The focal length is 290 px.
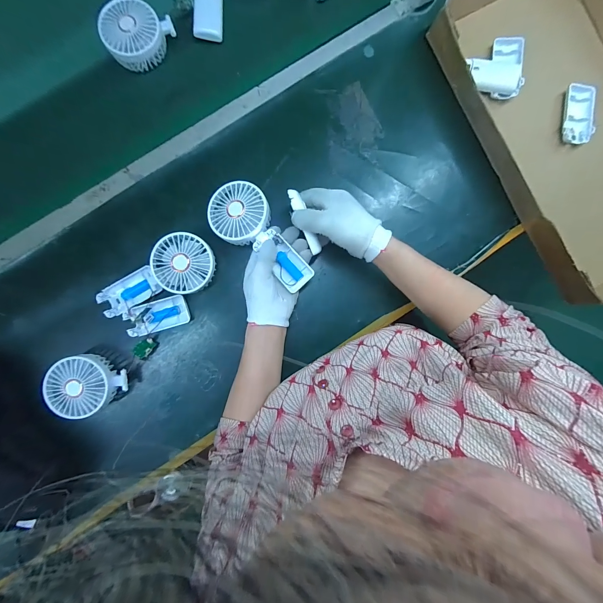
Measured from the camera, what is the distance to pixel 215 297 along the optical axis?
0.46 meters

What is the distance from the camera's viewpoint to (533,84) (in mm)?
489

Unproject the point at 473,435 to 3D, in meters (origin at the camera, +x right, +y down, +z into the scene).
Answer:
(0.137, 0.107, 0.230)

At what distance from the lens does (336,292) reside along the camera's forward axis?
47.8 cm

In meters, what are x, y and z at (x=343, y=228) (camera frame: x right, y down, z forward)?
(0.056, -0.096, 0.379)

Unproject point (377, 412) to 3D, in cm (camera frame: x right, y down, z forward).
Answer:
(7.7, 11.2, 29.2)

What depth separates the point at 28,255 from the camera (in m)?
0.44

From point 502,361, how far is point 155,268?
0.44 m

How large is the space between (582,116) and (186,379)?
77.5cm

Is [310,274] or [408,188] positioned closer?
[310,274]

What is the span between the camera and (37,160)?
1.607ft

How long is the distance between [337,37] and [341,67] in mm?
68

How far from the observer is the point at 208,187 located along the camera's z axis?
45.7cm

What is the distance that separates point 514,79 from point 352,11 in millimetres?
284

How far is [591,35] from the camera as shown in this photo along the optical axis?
19.26 inches

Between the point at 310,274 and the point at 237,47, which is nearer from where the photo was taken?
the point at 310,274

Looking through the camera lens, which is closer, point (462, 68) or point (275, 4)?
point (462, 68)

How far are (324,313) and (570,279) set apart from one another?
38.4 centimetres

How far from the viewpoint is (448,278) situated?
38.8 centimetres

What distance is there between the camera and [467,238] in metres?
0.49

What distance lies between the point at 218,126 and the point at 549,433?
1.804 ft
